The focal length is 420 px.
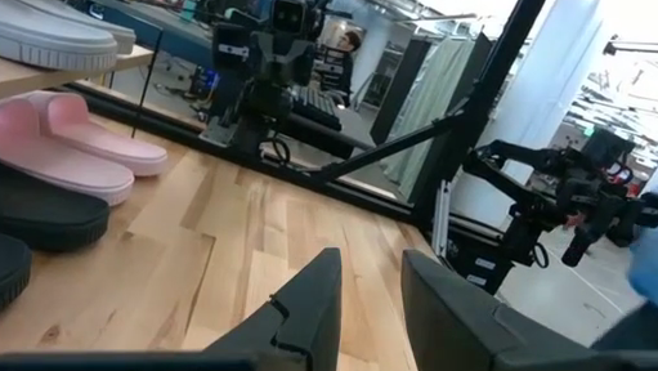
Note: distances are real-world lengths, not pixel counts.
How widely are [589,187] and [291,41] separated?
55.4 cm

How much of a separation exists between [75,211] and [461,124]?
666mm

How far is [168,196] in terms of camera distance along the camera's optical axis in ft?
1.731

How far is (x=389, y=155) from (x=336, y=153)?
0.224 metres

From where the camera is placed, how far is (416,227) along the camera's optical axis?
826mm

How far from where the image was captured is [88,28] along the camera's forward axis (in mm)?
401

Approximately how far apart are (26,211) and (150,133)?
39.8 cm

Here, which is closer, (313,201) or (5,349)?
(5,349)

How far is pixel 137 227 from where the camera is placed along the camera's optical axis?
43.4 cm

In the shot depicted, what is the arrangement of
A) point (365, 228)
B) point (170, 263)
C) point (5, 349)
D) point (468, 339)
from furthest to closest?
1. point (365, 228)
2. point (170, 263)
3. point (5, 349)
4. point (468, 339)

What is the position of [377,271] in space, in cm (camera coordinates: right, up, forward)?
(6.7, -11.8, 57.2)

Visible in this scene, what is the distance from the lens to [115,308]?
1.040 feet

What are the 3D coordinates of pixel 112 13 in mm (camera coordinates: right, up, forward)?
(-512, 406, 993)

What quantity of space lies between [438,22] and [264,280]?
4548mm

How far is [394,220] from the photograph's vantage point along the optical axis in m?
0.803

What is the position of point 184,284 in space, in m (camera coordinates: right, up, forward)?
(-0.131, -0.090, 0.378)

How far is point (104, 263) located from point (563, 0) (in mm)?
4193

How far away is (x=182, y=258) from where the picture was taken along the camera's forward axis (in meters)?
0.413

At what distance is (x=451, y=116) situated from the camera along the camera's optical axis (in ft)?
2.665

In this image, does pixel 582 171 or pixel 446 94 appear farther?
pixel 446 94

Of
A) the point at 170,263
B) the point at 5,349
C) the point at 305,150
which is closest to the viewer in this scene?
the point at 5,349

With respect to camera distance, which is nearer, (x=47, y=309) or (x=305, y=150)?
(x=47, y=309)

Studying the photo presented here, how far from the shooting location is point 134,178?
21.24 inches
